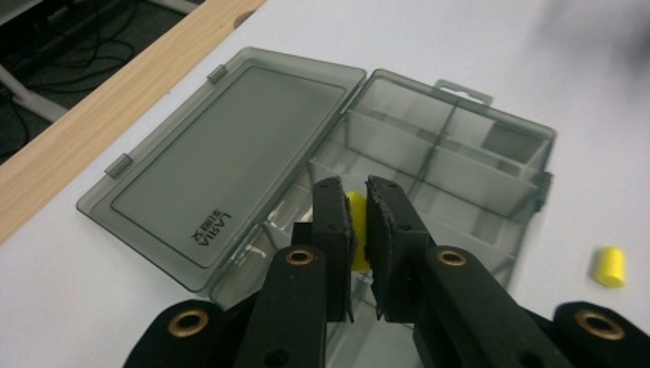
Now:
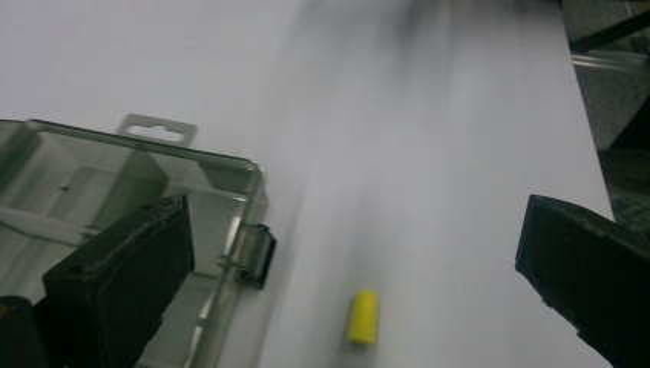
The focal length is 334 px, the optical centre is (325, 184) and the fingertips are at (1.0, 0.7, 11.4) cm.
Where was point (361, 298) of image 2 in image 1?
[610, 251]
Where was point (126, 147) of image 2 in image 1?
[442, 101]
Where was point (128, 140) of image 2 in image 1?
[451, 96]
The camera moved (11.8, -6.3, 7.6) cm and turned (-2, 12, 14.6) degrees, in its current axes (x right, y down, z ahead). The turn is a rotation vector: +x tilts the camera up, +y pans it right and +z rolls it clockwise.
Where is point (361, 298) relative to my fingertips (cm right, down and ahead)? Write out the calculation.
In image 1: (610, 251)
Lens distortion: small
With the camera's turn undone = (610, 251) rotated by (2, -12, -14.6) degrees = (511, 175)
Disparity in x = 511 − 361 = 150 px
Pixels from centre = 511 − 325 = 186 px
Depth = (focal length × move right − pixels from centre × move ahead) ÷ disparity = (334 × 11.8 − 186 × 7.6) ÷ 150 = (3941.2 − 1413.6) ÷ 150 = 2527.6 ÷ 150 = 16.9 cm
Right of the camera = (x − centre x) × depth ÷ focal length = (361 − 325) × 16.9 ÷ 334 = 1.8 cm
Down from the camera = (y − centre y) × depth ÷ focal length = (298 − 184) × 16.9 ÷ 334 = 5.8 cm
From the fingertips = (right, down, depth) − fingertips = (1.8, 5.8, 16.9) − (1.0, 0.7, 11.4) = (0.8, 5.1, 5.5) cm
Between the fingers? no
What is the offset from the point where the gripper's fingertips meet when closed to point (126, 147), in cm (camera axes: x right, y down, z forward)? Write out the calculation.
In image 1: (442, 101)
Lens distortion: small
With the camera's turn undone = (442, 101) rotated by (2, -12, -14.6) degrees = (344, 75)
Disparity in x = 344 − 126 = 218 px
Pixels from centre = 344 − 325 = 19 px
Depth = (focal length × move right − pixels from centre × move ahead) ÷ disparity = (334 × 11.8 − 19 × 7.6) ÷ 218 = (3941.2 − 144.4) ÷ 218 = 3796.8 ÷ 218 = 17.4 cm
Right of the camera = (x − centre x) × depth ÷ focal length = (126 − 325) × 17.4 ÷ 334 = -10.4 cm
Down from the camera = (y − centre y) × depth ÷ focal length = (147 − 184) × 17.4 ÷ 334 = -1.9 cm
From the fingertips = (right, down, depth) − fingertips = (-10.4, -1.9, 17.4) − (1.0, 0.7, 11.4) = (-11.4, -2.6, 6.0) cm
Between the fingers? no
